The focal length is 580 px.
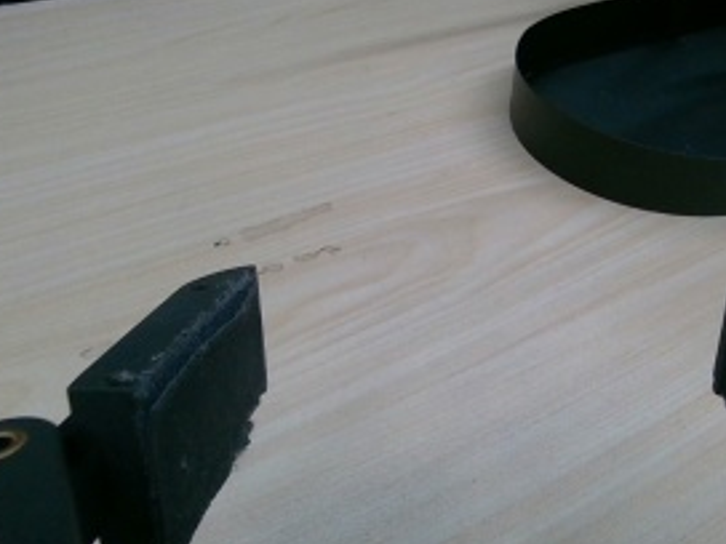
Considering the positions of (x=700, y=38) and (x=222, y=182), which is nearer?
(x=222, y=182)

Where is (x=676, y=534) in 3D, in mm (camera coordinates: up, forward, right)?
(-74, 152, 88)

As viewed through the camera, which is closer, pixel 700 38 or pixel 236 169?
pixel 236 169

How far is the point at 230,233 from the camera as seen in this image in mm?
255

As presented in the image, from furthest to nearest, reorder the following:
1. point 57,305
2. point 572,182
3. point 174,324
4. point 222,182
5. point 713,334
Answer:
point 222,182, point 572,182, point 57,305, point 713,334, point 174,324

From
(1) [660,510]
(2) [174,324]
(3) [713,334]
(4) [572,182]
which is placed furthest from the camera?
(4) [572,182]

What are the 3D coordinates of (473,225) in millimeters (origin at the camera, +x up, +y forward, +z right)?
(20, 245, 48)

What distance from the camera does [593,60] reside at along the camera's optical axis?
1.079 feet

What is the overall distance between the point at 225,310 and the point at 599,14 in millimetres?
323

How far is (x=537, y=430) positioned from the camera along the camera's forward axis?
17.9 centimetres

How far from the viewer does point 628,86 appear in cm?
30.9

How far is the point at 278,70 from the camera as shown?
350 mm

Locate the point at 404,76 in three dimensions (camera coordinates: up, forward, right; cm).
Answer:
(11.5, 33.7, 2.5)

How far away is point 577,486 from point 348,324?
9.6 cm

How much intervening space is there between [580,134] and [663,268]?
68 millimetres

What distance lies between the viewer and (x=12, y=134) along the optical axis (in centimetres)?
32.0

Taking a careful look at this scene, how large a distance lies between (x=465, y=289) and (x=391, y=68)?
0.179 metres

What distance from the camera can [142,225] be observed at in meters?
0.263

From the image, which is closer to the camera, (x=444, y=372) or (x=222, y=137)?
(x=444, y=372)

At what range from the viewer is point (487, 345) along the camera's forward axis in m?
0.202

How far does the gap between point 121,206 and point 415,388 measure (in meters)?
0.162

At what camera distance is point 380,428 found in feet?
0.610

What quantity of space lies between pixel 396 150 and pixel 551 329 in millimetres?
126
